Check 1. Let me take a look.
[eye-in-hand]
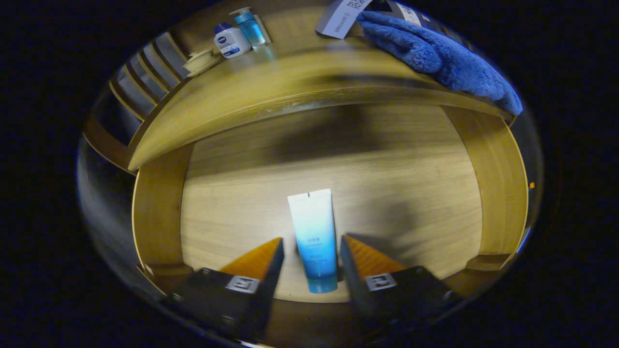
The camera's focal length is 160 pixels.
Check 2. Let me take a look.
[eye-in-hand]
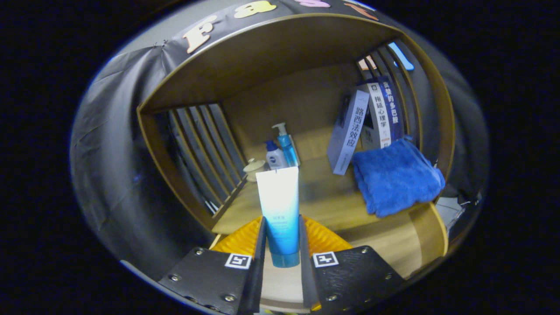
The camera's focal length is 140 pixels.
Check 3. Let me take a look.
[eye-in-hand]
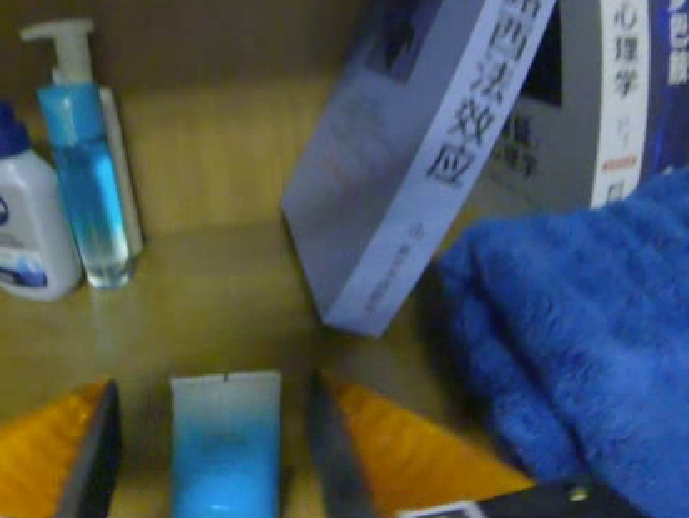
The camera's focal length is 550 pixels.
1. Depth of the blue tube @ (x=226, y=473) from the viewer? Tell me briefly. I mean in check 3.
6.2 inches or so.
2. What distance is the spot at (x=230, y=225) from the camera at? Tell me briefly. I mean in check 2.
11.8 inches.
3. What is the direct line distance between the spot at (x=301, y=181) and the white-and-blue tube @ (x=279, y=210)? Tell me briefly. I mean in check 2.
My estimate is 11.2 inches.
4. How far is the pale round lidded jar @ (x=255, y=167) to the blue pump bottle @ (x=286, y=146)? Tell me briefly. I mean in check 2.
It's about 5.3 inches.
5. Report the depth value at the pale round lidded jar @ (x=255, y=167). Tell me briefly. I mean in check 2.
19.0 inches, roughly.
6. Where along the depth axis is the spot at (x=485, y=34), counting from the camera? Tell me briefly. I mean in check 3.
7.8 inches or so.
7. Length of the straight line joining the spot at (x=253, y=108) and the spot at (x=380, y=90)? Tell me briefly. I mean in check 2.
About 16.3 inches apart.
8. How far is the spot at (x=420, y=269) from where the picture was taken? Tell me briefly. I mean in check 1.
The depth is 2.5 inches.
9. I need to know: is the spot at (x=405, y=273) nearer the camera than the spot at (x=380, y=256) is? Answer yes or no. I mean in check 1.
yes
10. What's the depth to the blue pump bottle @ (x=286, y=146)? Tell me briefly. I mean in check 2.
Roughly 18.0 inches from the viewpoint.
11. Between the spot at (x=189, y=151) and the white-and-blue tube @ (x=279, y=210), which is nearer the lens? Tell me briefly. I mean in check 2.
It looks like the white-and-blue tube @ (x=279, y=210) is nearer.
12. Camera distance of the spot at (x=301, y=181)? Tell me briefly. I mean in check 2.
Depth: 15.9 inches.
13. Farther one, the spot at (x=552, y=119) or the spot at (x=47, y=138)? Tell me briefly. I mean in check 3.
My answer is the spot at (x=47, y=138).
